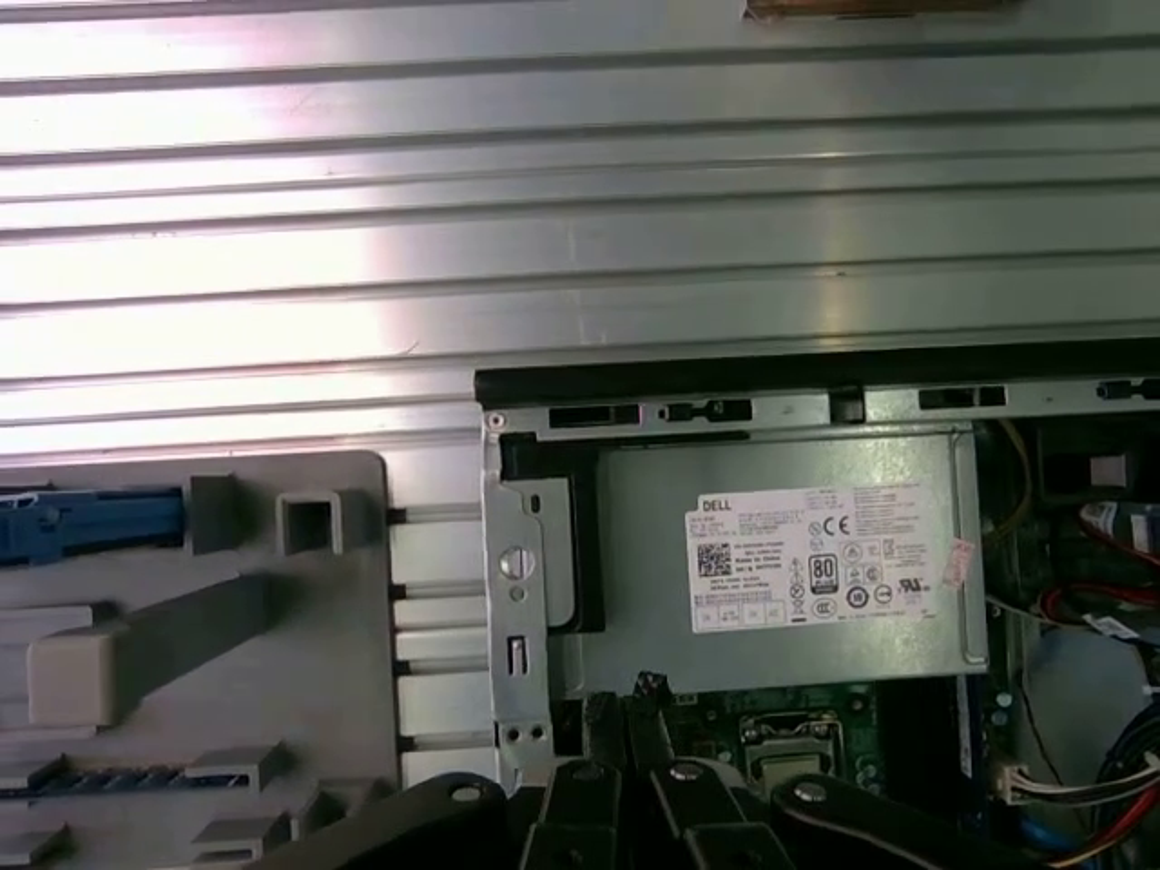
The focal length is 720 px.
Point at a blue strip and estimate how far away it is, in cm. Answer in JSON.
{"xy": [89, 522], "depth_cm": 26.7}
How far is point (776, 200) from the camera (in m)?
0.386
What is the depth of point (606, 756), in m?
0.124
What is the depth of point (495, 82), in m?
0.383
